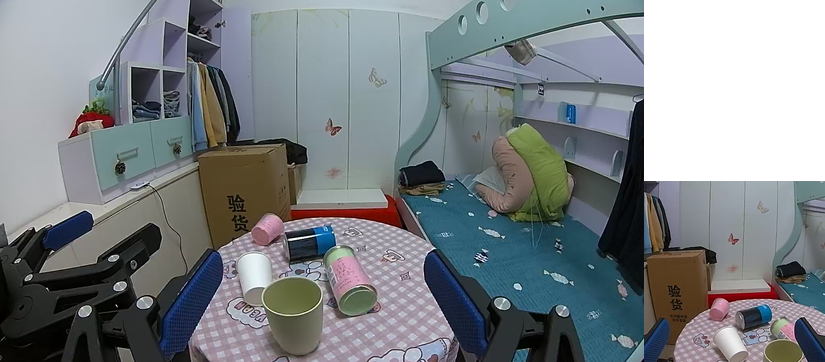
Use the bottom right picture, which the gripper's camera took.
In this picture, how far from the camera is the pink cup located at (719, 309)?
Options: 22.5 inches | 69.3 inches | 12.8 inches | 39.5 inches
22.5 inches

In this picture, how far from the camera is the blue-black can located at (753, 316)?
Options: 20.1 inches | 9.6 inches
20.1 inches

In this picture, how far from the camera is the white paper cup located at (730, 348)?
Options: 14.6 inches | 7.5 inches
14.6 inches

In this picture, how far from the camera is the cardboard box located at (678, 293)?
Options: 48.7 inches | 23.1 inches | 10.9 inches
48.7 inches

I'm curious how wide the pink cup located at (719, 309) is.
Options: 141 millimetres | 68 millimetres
68 millimetres

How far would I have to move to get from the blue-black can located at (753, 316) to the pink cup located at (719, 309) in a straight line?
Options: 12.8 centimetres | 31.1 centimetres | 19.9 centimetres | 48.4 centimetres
12.8 centimetres

